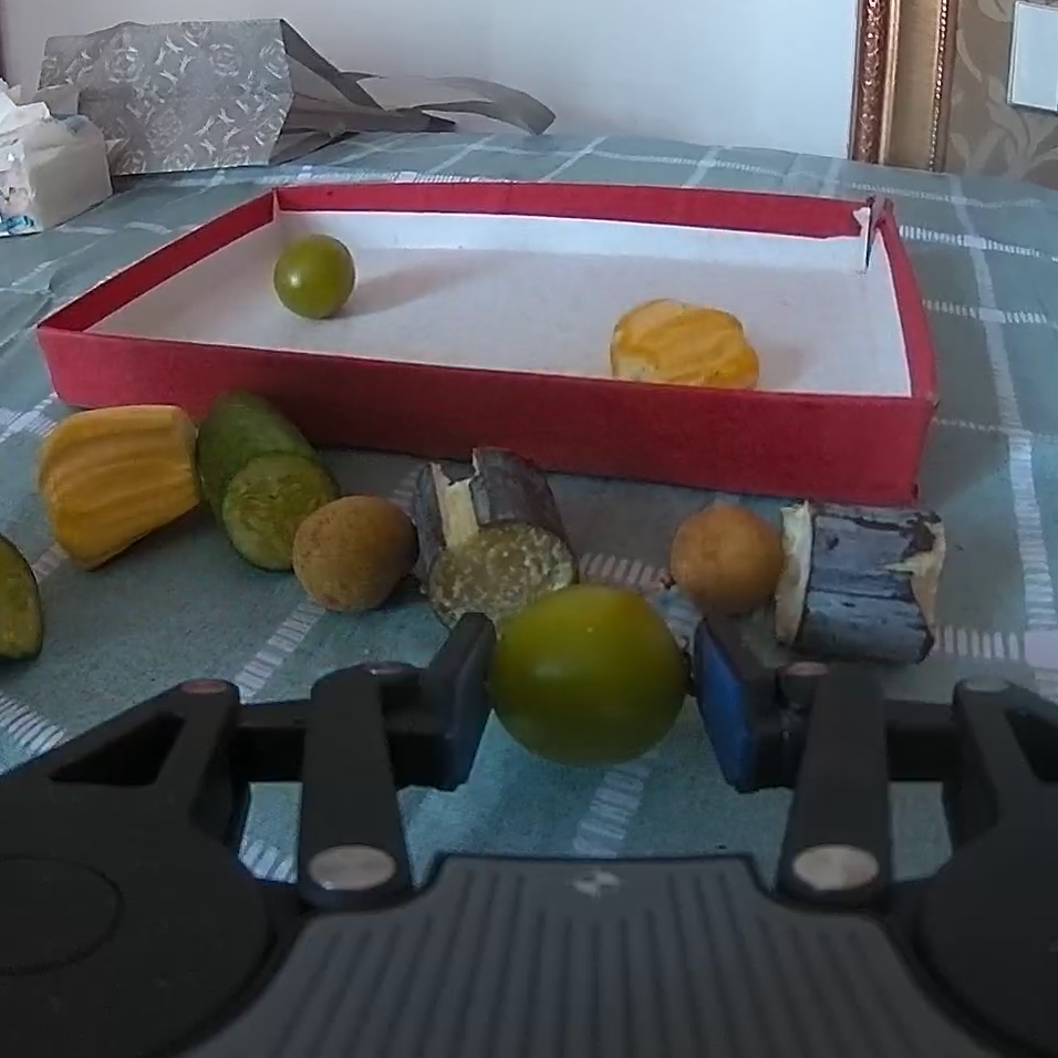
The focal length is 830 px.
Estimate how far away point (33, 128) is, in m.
0.488
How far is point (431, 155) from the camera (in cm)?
60.5
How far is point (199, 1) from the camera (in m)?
0.858
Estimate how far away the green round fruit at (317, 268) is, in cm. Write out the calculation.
Physical span: about 3.5 cm
Endpoints: (295, 315), (333, 238)
Span in the image = sqrt((333 - 295)^2 + (315 - 238)^2) = 86 px
Distance from the camera = focal length * physical span / span in the image = 830 * 3.5 / 86 = 33.8 cm
